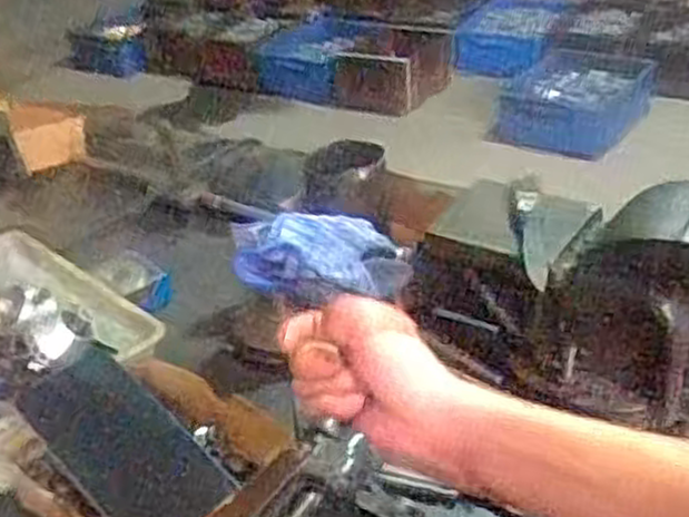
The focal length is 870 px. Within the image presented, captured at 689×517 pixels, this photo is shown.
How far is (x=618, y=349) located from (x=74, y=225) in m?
0.648

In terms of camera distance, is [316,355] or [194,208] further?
[194,208]

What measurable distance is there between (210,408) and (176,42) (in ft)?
7.934

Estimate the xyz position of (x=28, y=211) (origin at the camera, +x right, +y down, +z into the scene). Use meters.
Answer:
(-0.368, -0.055, 0.996)

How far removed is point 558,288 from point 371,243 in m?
0.177

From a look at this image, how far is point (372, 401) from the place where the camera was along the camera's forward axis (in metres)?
0.464

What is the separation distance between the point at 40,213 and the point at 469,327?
560 millimetres

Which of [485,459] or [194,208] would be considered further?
[194,208]

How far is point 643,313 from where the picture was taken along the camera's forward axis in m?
0.610

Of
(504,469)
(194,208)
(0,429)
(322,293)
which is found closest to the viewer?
(504,469)

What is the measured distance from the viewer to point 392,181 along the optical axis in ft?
2.806

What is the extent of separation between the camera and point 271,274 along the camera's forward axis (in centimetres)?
71.2

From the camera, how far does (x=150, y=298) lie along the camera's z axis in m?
0.790

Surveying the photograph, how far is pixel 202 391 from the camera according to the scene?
2.060ft

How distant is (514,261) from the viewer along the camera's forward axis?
0.636m

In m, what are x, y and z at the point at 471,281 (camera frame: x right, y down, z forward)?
(0.098, 0.018, 0.675)

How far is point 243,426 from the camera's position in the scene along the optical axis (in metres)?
0.604

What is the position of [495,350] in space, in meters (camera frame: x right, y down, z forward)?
(0.117, 0.071, 0.676)

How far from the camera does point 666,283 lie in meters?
0.594

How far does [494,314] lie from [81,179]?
54.8 cm

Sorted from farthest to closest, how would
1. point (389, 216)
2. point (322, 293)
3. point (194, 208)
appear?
1. point (194, 208)
2. point (389, 216)
3. point (322, 293)

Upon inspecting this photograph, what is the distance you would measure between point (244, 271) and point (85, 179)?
1.213 feet

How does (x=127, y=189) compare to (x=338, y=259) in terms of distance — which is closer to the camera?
(x=338, y=259)
